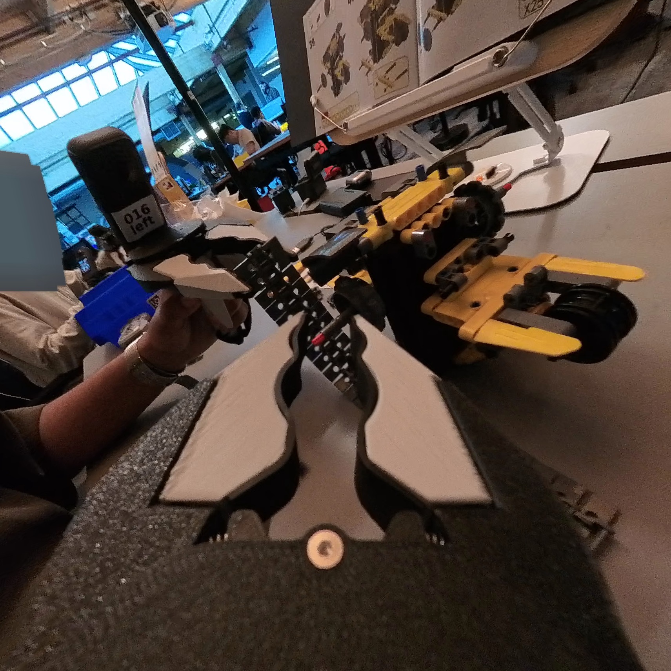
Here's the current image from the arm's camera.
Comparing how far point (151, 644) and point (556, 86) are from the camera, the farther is point (556, 86).
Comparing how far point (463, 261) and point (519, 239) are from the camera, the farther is point (519, 239).
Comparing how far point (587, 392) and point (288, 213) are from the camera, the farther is point (288, 213).
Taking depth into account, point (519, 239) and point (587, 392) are 184 mm apart.
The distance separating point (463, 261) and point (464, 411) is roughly 116 mm.
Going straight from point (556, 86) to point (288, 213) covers 3236 mm.
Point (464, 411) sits 84 mm from the camera.
